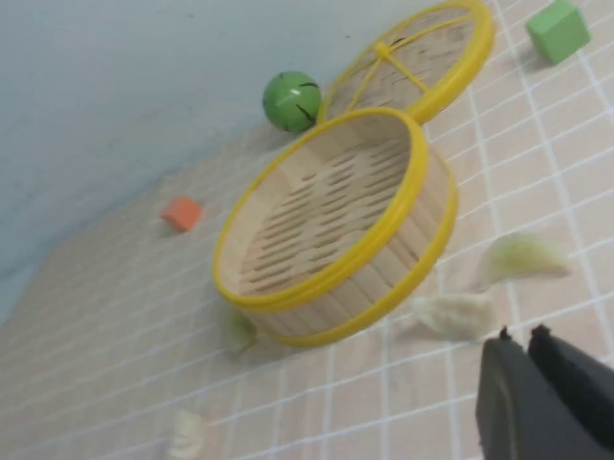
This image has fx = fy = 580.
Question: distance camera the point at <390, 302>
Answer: About 44.9 centimetres.

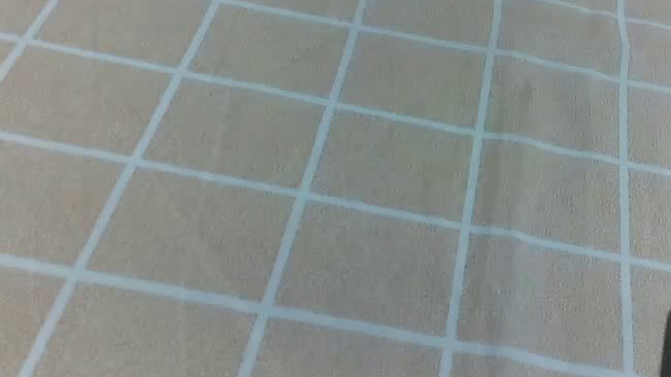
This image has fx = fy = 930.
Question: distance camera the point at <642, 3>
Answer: About 34.9 centimetres.

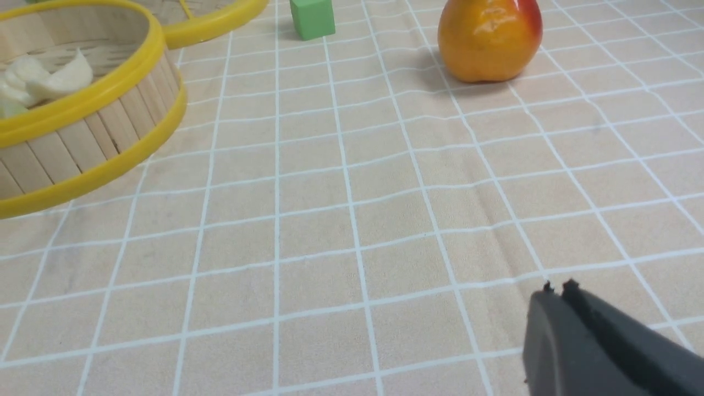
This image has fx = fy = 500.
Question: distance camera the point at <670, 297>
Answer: About 24.9 centimetres.

